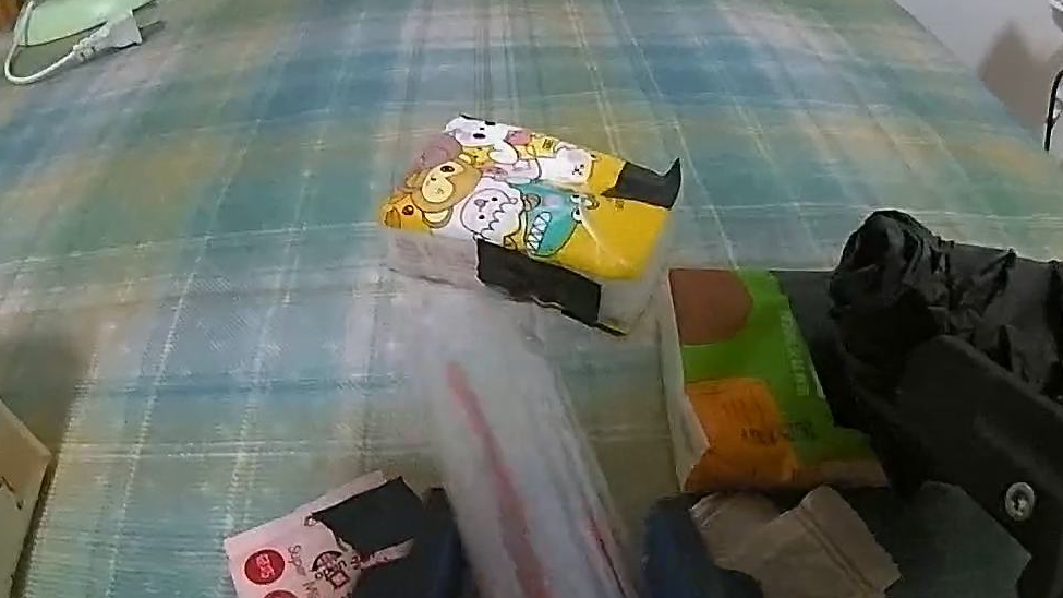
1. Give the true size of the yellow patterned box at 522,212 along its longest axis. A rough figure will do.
I'd put the yellow patterned box at 522,212 at 7 centimetres.
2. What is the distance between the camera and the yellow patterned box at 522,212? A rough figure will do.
I'd estimate 17 centimetres.
